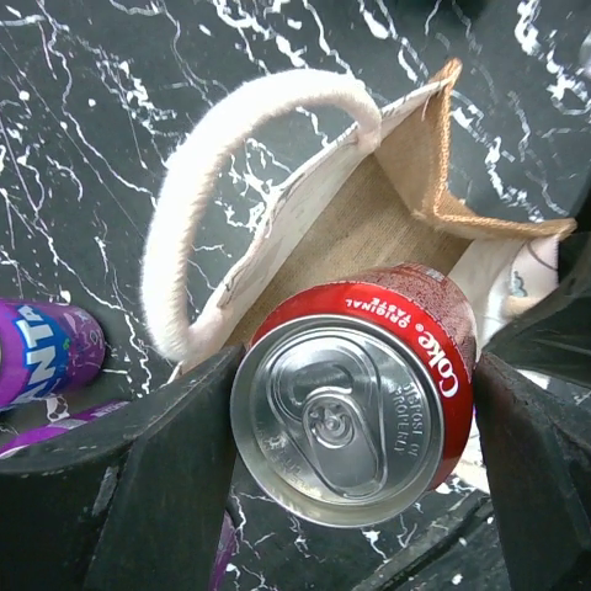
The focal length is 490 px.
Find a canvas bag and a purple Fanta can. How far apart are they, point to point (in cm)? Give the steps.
Canvas bag: at (369, 202), depth ≈ 37.0 cm
Purple Fanta can: at (42, 350), depth ≈ 26.4 cm
Gap in the image plane ≈ 20.8 cm
Depth gap = 37.0 - 26.4 = 10.6 cm
Distance = sqrt(gap in the image plane^2 + depth gap^2) = sqrt(20.8^2 + 10.6^2) = 23.3 cm
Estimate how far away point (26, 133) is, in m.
0.354
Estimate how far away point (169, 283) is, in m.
0.118
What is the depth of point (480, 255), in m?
0.351
